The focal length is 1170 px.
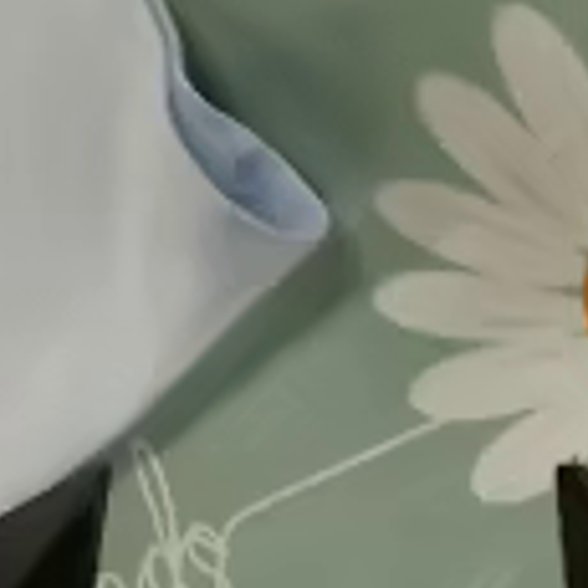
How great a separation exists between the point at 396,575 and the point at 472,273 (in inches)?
3.10

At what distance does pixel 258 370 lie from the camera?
0.260 m

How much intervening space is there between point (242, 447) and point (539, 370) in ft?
0.257

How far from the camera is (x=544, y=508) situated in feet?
0.772

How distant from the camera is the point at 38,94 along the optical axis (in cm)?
26.4

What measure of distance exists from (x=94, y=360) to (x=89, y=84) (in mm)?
68

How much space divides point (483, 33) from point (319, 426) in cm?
9.6

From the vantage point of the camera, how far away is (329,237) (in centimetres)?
23.8

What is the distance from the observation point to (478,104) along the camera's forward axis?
0.694 ft

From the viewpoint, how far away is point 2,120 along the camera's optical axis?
0.272 m

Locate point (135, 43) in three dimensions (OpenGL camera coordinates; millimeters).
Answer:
(-33, 53, -246)

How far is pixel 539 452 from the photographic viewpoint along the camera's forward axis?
231 mm

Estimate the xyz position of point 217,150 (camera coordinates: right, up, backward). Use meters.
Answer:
(-0.016, 0.030, -0.245)

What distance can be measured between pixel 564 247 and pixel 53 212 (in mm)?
122

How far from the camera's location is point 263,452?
0.883 ft

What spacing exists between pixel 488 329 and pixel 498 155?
3.5cm

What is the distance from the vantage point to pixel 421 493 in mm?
251

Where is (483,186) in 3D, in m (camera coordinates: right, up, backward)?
(0.035, 0.020, -0.217)
